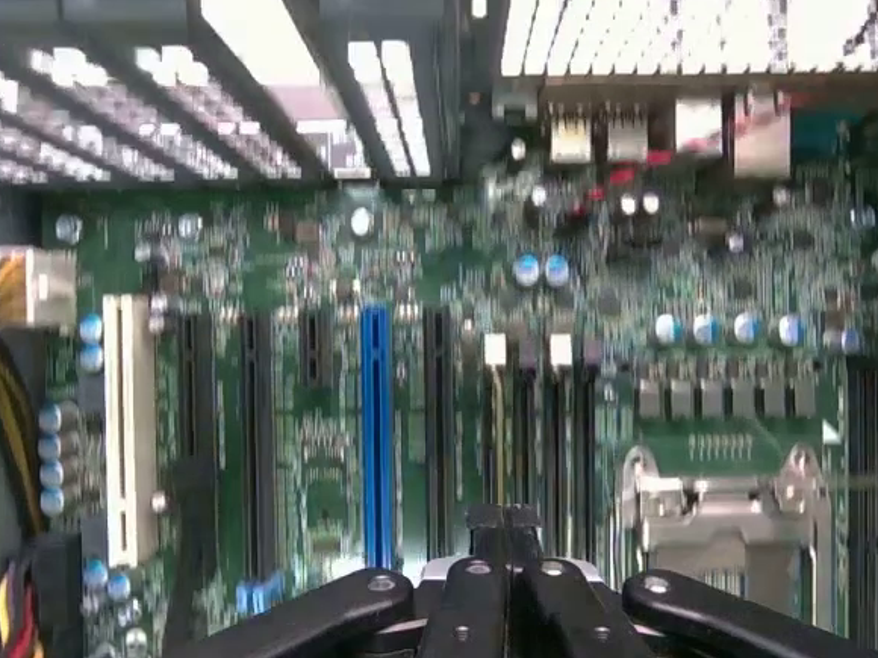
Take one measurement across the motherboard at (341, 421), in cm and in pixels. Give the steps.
Physical size ≈ 27.1 cm
Edge pixels: (41, 442), (843, 386)
Apparent size = √((843 − 41)² + (442 − 386)²) = 804 px
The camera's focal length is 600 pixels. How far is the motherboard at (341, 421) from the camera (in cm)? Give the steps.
Distance = focal length × physical size / apparent size = 600 × 27.1 / 804 = 20.2 cm
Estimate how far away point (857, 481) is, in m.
0.202
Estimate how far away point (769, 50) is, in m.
0.150
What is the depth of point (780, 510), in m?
0.199
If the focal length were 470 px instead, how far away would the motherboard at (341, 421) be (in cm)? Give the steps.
Distance = focal length × physical size / apparent size = 470 × 27.1 / 804 = 15.8 cm
